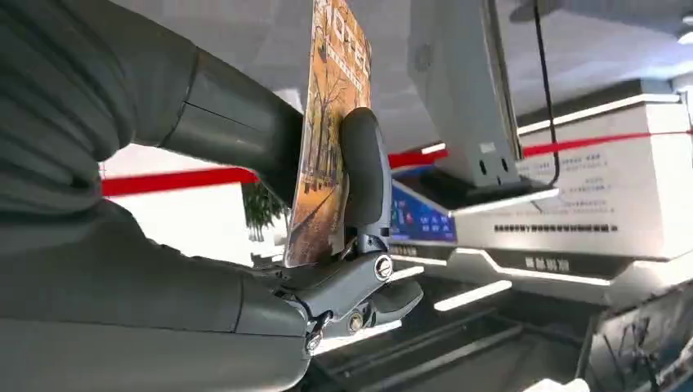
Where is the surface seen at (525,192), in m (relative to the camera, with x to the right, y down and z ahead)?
(0.567, -0.020, 1.125)

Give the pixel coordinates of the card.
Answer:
(328, 147)

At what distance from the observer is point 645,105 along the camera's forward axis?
3714 mm

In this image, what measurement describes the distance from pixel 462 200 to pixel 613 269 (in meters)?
4.121

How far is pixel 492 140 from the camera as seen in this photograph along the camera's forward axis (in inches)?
45.47

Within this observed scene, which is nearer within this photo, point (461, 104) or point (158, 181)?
point (158, 181)

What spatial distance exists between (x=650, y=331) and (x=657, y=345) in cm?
20.8

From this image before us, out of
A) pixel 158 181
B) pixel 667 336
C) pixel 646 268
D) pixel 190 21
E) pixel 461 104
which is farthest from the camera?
pixel 646 268

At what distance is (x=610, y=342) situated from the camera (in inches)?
88.79

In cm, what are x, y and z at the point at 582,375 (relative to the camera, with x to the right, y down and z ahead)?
(148.5, 112.1, 221.3)

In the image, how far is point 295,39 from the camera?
1884mm

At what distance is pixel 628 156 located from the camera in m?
3.843

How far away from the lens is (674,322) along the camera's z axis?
257.4 cm

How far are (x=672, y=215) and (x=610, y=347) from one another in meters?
2.350

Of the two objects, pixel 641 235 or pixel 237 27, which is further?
pixel 641 235

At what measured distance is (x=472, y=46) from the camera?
116.9 cm

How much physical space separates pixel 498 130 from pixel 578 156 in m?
3.811

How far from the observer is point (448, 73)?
3.692ft
